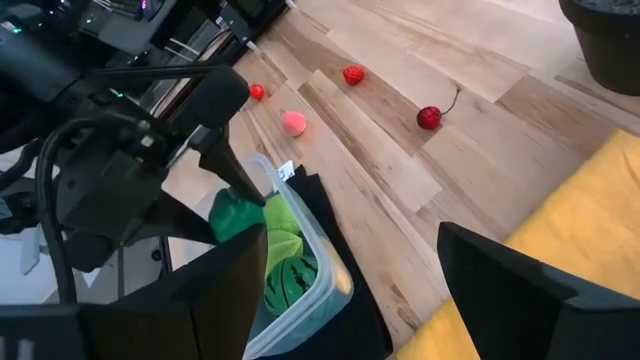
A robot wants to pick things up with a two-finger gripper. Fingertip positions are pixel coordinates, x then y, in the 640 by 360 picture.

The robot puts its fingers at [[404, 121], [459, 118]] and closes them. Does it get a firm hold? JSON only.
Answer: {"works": true}

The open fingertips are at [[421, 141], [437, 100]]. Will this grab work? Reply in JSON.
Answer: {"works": true}

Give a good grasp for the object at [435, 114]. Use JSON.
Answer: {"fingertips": [[410, 132], [451, 108]]}

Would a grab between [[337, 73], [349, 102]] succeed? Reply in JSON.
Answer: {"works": false, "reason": "slips"}

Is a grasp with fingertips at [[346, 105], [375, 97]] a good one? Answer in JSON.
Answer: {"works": false, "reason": "misses"}

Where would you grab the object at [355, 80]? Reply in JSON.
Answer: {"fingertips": [[342, 90], [370, 66]]}

